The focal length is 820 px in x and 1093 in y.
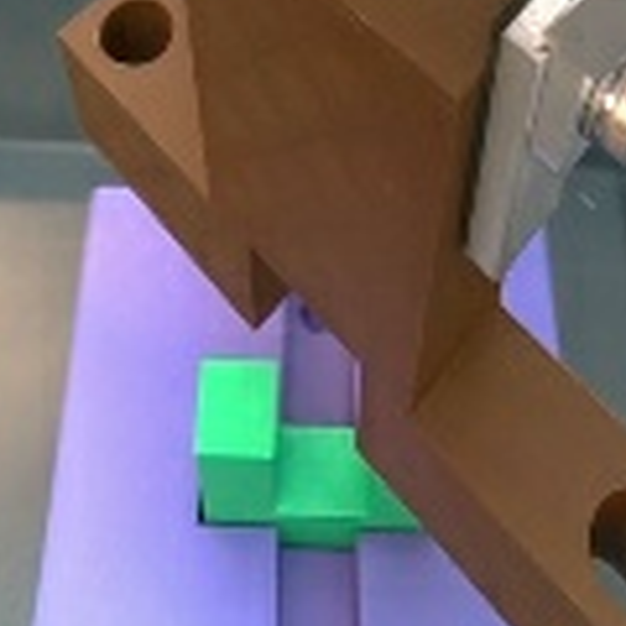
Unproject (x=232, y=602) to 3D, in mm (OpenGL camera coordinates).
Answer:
(-33, -88, -338)

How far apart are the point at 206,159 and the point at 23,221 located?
1.063 feet

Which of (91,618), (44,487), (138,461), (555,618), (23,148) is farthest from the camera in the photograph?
(23,148)

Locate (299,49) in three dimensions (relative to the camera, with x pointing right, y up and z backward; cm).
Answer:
(-0.2, 3.1, -12.5)

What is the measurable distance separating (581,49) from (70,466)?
300mm

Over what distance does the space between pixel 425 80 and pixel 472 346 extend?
0.069m

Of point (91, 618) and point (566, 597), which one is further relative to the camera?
point (91, 618)

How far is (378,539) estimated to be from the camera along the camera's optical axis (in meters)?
0.350

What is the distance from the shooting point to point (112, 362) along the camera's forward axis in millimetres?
375

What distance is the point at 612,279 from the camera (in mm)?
468

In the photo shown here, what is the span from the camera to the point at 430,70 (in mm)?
107

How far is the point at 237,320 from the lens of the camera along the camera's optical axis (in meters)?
0.387

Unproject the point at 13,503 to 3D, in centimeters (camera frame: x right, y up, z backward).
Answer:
(-14.7, -7.0, -40.3)

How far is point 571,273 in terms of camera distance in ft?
1.536

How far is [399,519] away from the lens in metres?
0.341

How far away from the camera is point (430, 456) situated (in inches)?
6.46

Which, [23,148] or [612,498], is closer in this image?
[612,498]

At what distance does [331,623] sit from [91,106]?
0.692ft

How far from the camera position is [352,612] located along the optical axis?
358 millimetres

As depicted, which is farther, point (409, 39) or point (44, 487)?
point (44, 487)

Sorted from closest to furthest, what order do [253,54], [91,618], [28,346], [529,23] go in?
1. [529,23]
2. [253,54]
3. [91,618]
4. [28,346]

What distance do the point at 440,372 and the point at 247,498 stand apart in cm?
18.0

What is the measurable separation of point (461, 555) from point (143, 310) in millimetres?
242
